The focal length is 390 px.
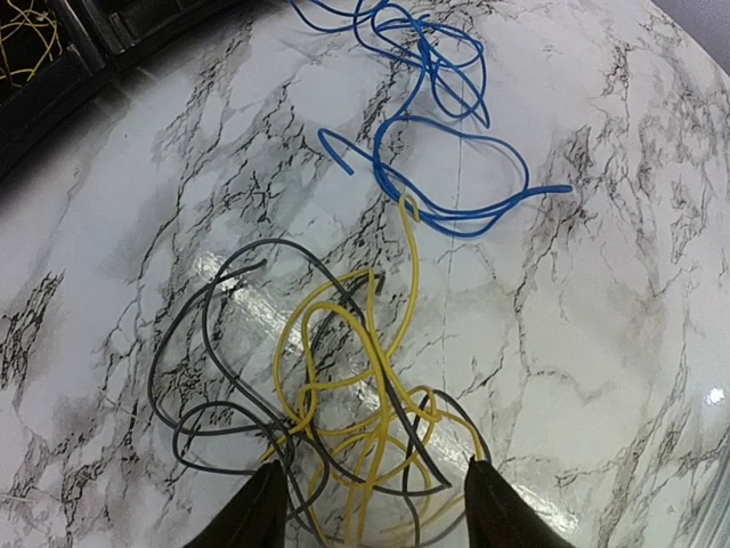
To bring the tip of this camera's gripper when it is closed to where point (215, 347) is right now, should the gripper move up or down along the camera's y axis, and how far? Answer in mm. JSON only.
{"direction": "up", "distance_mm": 26}

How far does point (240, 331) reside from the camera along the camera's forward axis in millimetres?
151

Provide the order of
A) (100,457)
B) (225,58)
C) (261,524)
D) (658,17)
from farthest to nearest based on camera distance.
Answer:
(658,17) → (225,58) → (100,457) → (261,524)

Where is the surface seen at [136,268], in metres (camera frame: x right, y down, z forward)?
(-0.106, -0.006, 0.151)

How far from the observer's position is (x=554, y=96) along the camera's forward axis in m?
0.204

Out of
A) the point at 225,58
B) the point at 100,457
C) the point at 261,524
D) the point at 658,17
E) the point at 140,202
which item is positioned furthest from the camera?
the point at 658,17

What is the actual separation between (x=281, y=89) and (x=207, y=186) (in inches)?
2.56

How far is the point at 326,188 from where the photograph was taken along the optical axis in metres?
0.170

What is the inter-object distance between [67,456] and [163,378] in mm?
68

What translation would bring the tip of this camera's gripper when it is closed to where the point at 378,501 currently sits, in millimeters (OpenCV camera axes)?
(1, 38, 50)

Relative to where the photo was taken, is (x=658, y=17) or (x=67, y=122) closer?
(x=67, y=122)

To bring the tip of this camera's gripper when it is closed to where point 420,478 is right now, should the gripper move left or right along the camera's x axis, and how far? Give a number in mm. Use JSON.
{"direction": "right", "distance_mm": 19}

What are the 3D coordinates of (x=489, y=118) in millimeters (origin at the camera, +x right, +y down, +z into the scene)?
(64, -89, 192)

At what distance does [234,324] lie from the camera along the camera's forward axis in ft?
0.498

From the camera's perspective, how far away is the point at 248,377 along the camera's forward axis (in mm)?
148

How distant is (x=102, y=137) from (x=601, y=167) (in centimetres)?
28.5

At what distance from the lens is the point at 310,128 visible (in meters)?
0.176

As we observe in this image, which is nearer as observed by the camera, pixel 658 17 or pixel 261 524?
pixel 261 524

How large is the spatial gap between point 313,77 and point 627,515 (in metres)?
0.294

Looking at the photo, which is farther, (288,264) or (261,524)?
(288,264)

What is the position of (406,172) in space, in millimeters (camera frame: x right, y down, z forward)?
(16, -51, 177)

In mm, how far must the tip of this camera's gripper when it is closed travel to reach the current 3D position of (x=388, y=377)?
61

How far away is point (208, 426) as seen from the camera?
14.1 cm

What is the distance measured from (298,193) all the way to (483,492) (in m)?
0.139

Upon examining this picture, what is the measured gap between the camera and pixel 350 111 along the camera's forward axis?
0.595 ft

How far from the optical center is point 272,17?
192 millimetres

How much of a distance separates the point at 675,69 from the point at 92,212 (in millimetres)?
464
